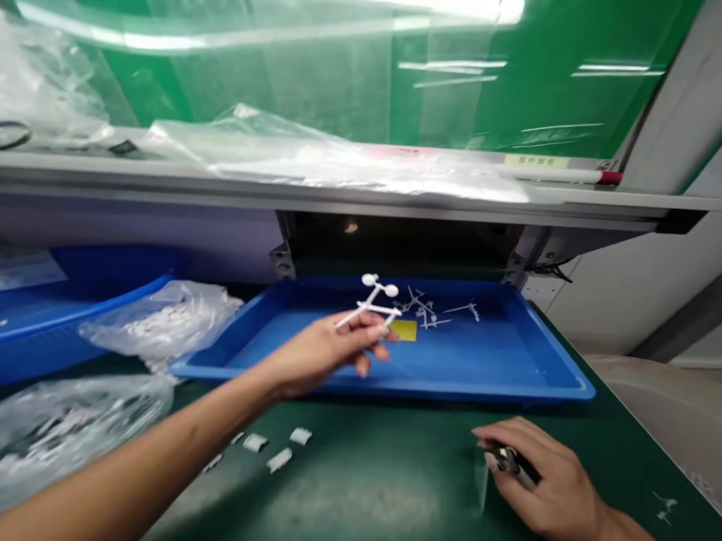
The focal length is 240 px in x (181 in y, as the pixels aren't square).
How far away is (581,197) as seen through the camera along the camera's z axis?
8.79 inches

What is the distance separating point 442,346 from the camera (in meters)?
0.436

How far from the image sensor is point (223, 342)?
1.424ft

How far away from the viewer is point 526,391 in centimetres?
28.4

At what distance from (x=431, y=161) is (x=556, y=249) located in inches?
14.99

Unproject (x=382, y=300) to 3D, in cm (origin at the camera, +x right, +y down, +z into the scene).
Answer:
(5.6, 9.9, 59.1)

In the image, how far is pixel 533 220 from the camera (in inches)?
9.56

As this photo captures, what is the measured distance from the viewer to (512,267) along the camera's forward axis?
0.438m

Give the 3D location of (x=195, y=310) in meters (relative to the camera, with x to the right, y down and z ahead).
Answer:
(-0.224, 0.075, 0.394)

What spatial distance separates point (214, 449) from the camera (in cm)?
22.7

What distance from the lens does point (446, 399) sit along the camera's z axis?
1.115 ft

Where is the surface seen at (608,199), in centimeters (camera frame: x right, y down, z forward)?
(28.0, -10.8, 21.8)

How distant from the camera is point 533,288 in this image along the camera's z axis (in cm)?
49.2
